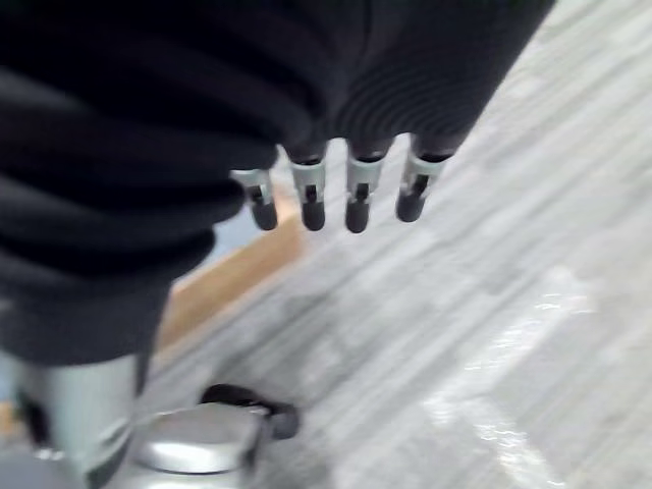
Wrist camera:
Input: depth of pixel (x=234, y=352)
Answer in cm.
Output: ~60 cm
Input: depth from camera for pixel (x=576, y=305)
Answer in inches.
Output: ~22 in
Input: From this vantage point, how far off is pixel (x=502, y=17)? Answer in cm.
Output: ~6 cm
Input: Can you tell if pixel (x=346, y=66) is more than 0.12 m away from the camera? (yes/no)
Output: no
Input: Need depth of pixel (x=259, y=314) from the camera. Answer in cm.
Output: ~61 cm
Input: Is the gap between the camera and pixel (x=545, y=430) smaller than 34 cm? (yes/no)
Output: no
